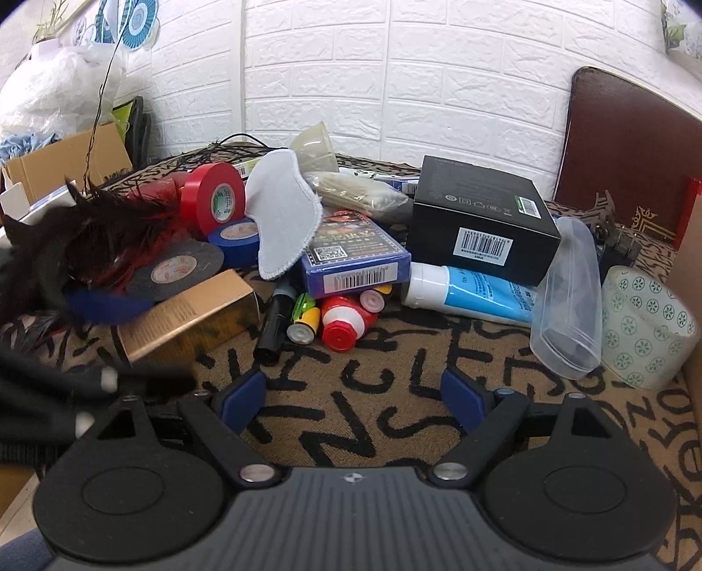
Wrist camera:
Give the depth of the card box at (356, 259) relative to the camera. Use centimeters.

17.1 cm.

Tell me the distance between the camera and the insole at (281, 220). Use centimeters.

22.2 cm.

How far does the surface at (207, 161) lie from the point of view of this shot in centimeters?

47.4 cm.

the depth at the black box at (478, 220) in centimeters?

18.5 cm.

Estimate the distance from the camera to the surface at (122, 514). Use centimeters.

3.6 cm.

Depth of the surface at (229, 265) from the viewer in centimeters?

23.4 cm.

